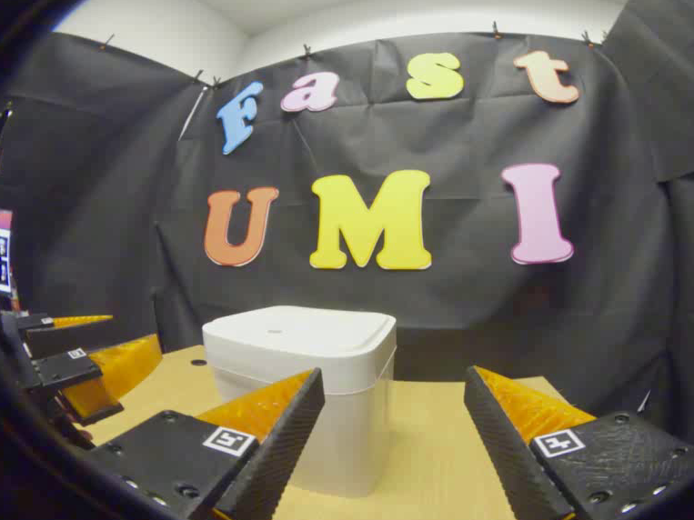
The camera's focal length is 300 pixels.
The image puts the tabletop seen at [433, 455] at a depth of 37.6 cm.
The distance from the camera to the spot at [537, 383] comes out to 56.6 cm.
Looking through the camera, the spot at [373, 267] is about 80.2 cm away.
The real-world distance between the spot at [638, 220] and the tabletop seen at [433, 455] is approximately 80.3 cm.
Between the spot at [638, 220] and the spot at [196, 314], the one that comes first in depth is the spot at [638, 220].
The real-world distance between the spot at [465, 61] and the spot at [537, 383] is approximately 115.8 cm.
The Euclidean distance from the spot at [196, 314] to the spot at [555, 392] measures 121.4 cm.
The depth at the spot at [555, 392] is 50.2 cm.
